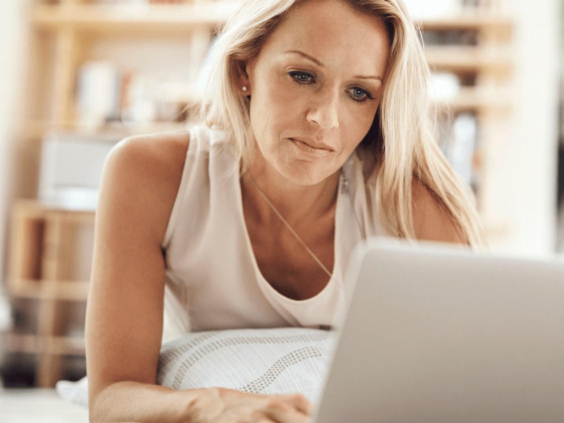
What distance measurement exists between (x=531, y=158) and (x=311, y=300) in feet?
7.71

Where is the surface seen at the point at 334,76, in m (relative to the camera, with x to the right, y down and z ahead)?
(0.07, -0.19, 0.84)

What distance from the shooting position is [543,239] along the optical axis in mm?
2894

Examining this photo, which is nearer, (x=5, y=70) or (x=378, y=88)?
(x=378, y=88)

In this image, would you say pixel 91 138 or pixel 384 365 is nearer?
pixel 384 365

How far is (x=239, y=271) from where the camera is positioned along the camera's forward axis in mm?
996

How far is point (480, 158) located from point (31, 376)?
2.46 m

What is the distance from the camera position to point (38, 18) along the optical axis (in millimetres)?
3164

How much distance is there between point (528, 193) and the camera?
2.92 meters

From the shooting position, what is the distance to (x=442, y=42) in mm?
2912

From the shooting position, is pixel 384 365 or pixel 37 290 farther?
pixel 37 290

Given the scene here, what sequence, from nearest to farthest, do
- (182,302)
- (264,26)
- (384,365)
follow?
(384,365)
(264,26)
(182,302)

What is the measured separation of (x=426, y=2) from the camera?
110 inches

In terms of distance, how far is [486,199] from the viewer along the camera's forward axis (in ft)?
9.23

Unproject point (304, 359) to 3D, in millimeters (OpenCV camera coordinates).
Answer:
(29, 191, 766)

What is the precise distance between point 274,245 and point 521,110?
2.34 metres

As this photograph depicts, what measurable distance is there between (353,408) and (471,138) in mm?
2546

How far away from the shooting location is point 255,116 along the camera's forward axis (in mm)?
939

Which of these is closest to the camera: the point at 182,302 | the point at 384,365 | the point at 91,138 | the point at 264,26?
the point at 384,365

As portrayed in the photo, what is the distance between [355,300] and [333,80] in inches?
19.5

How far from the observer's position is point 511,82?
9.65 ft

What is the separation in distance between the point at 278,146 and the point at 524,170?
2.39 metres

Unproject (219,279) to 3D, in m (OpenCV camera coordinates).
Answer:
(-0.10, 0.11, 1.00)
